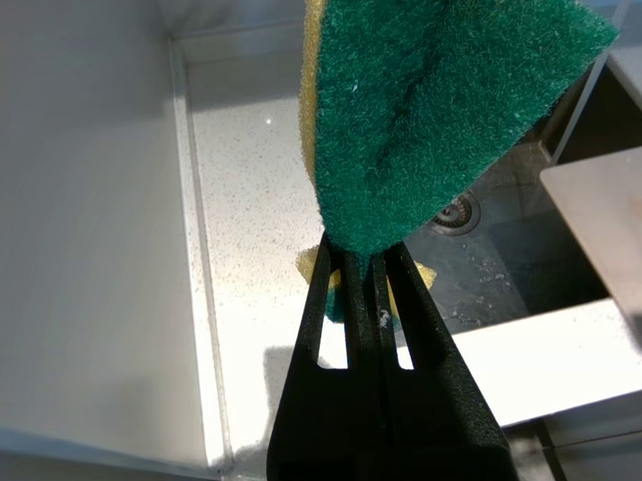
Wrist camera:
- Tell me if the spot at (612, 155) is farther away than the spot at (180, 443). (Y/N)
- Y
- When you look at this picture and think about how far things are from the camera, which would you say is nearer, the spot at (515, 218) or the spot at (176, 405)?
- the spot at (176, 405)
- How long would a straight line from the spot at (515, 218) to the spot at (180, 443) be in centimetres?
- approx. 70.4 cm
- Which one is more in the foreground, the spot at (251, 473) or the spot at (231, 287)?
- the spot at (251, 473)
